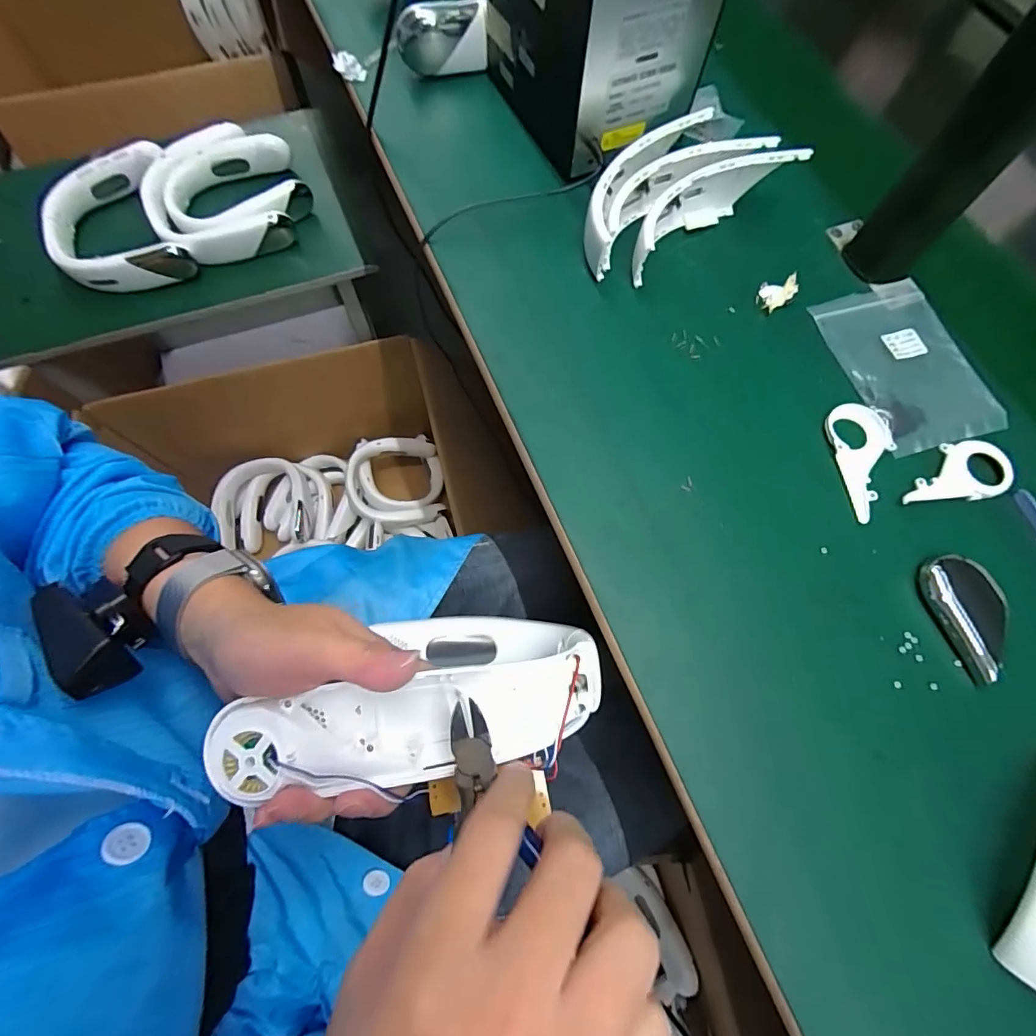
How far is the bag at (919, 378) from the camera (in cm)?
39.9
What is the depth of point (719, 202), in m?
0.396
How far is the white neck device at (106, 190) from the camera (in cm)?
74.0
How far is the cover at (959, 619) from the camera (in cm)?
32.1
